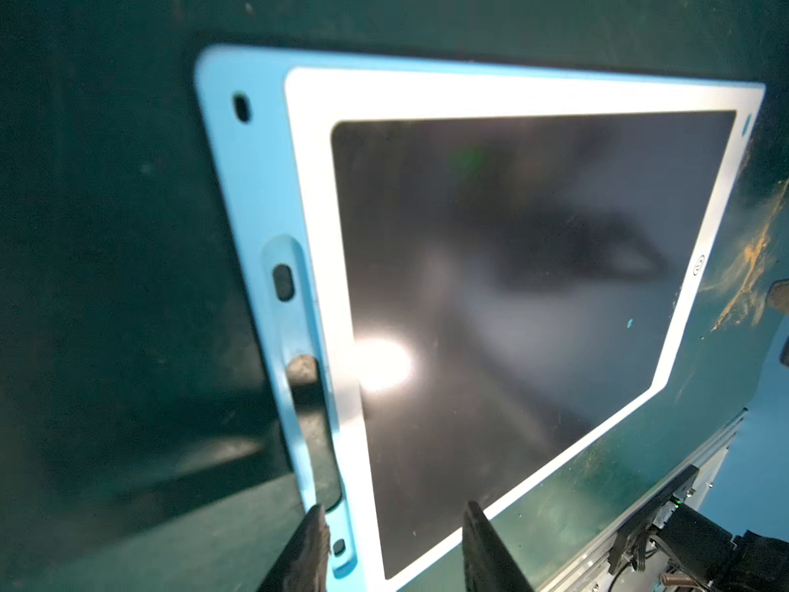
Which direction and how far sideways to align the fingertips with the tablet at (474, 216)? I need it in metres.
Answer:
right by 0.025
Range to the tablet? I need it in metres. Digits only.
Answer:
0.106
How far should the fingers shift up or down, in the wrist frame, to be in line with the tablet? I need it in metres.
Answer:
up by 0.066
